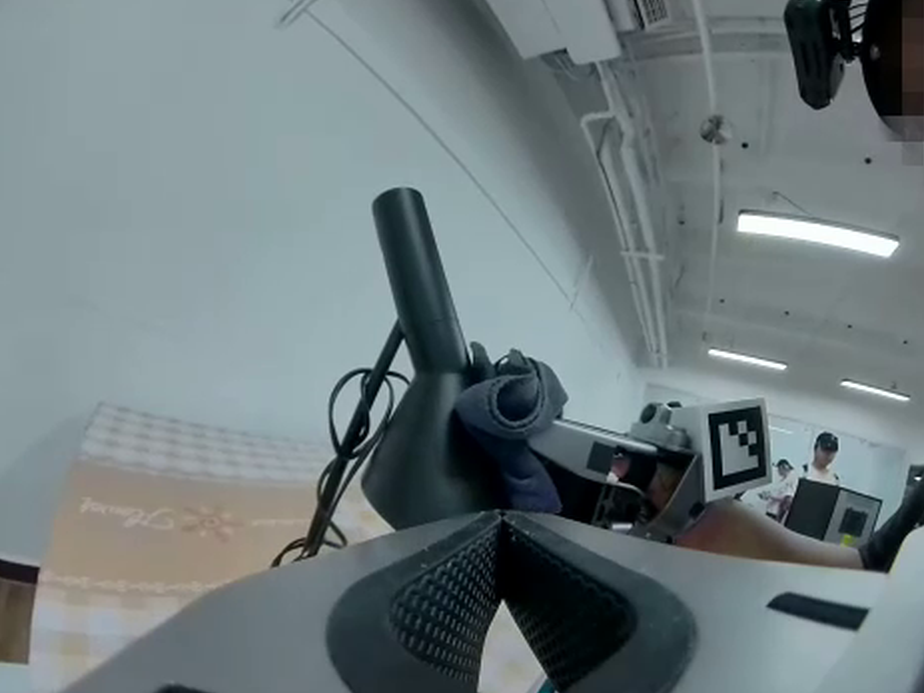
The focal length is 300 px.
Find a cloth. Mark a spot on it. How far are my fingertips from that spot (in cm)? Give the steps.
Where the fingertips would meet: at (520, 502), depth ≈ 11.0 cm
Cloth: at (515, 396), depth ≈ 19.3 cm
Ahead = object depth - fingertip depth = 19.3 - 11.0 = 8.3 cm
Right of the fingertips ≈ 0.2 cm
Down from the fingertips ≈ -3.2 cm
Distance = √(ahead² + right² + down²) = √(8.3² + 0.2² + (-3.2)²) = 8.9 cm
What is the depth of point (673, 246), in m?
3.380
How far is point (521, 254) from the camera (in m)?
1.906
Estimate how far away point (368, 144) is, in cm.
95.8
